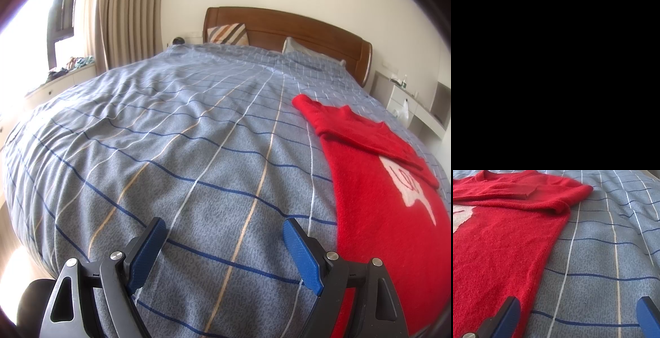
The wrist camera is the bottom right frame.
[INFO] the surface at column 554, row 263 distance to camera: 0.176 meters
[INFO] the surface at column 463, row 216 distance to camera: 0.234 meters
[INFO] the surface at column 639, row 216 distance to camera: 0.263 meters
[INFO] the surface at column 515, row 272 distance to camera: 0.153 meters
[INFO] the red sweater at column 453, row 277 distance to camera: 0.143 meters
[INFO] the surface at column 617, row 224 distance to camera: 0.239 meters
